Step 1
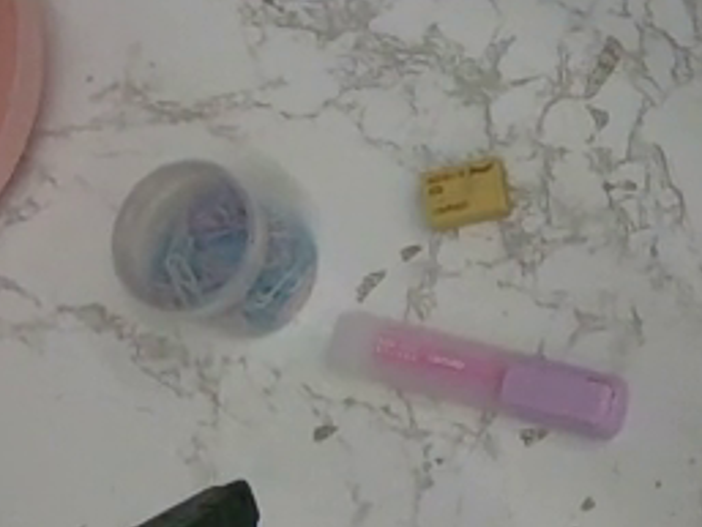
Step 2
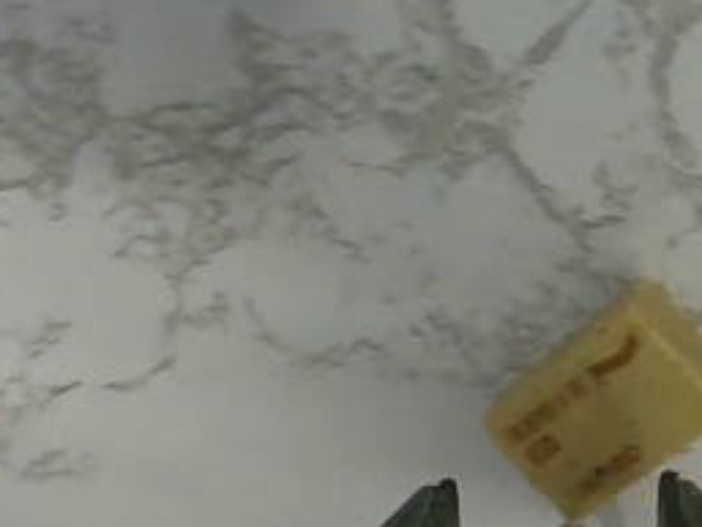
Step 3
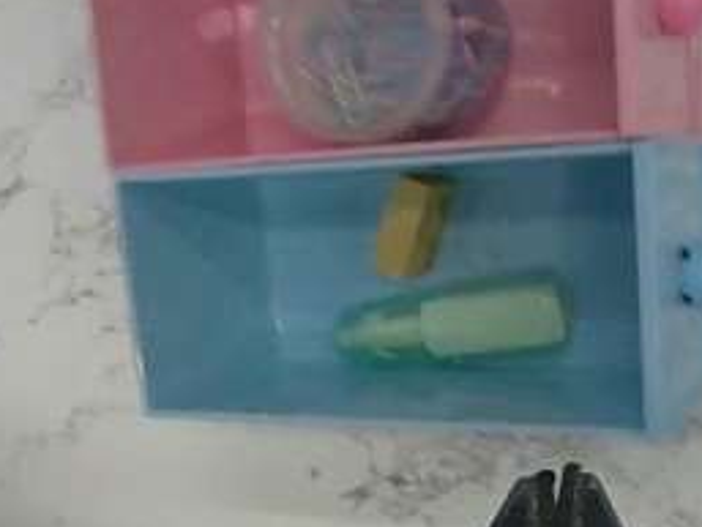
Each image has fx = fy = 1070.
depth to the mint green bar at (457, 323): 35 cm
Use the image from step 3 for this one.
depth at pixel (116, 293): 44 cm
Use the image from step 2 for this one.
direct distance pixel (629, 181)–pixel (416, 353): 5 cm
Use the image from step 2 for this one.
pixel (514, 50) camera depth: 15 cm
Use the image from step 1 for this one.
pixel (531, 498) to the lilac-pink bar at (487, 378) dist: 5 cm
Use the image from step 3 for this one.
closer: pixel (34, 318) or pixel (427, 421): pixel (427, 421)
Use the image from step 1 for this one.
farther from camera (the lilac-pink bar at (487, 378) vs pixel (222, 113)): pixel (222, 113)
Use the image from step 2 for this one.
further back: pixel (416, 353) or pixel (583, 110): pixel (416, 353)
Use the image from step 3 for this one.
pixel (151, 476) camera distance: 44 cm
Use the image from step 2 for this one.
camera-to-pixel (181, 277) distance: 19 cm
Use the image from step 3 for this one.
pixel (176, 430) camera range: 43 cm
